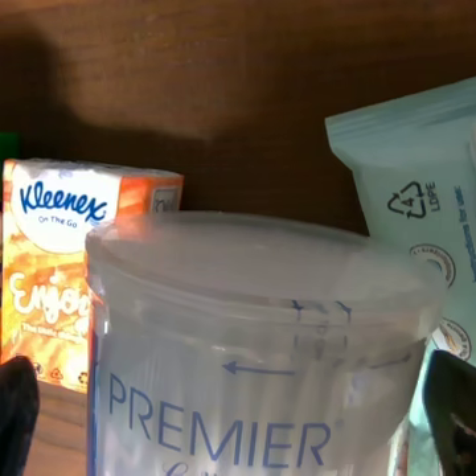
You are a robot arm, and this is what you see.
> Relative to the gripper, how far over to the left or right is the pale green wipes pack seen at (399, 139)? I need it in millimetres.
Right: 46 millimeters.
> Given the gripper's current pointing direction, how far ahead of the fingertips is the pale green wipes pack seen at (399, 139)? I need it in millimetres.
~41 millimeters.
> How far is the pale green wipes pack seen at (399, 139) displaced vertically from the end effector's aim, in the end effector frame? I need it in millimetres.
Up: 48 millimeters.
